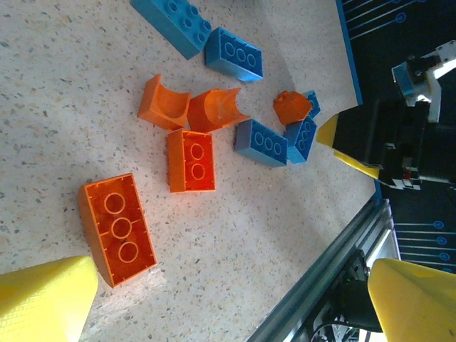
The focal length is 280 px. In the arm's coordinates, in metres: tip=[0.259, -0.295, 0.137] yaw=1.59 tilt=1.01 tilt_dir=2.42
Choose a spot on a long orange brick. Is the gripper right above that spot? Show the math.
Long orange brick: at (117, 228)
Spot straight below the gripper: (104, 252)
Gap right in the picture ≈ 0.007 m
Gap up in the picture ≈ 0.014 m
Picture right, in the arm's axes = (cos(yaw), sin(yaw)) = (cos(1.59), sin(1.59)) = (-0.019, 1.000)
Picture up, in the arm's axes = (-sin(yaw), cos(yaw)) = (-1.000, -0.019)
Move = gap right × picture right + gap up × picture up = 0.007 × (-0.019, 1.000) + 0.014 × (-1.000, -0.019) = (-0.014, 0.007) m
Goal = tip + move = (0.259, -0.295) + (-0.014, 0.007) = (0.245, -0.288) m
Distance to move = √((-0.014)² + 0.007²) = 0.016 m
Lined up (within 0.02 m)? 0.016 < 0.02, so yes
